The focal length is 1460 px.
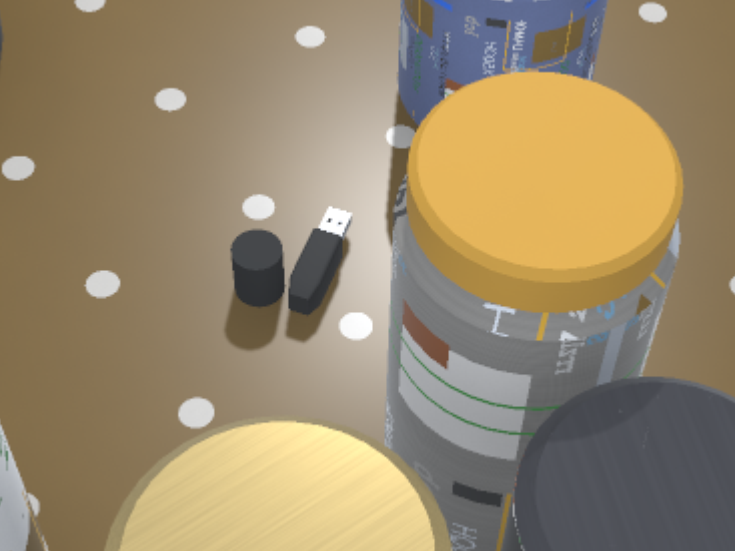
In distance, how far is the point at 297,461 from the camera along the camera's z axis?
31.8 centimetres

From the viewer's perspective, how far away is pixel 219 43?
21.66 inches

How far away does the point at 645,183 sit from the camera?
1.047 ft

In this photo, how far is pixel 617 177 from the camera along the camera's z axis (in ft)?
1.050

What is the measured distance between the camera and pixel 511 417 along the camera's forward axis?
0.344 m

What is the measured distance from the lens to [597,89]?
336 millimetres

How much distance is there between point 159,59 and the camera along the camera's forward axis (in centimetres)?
54.5
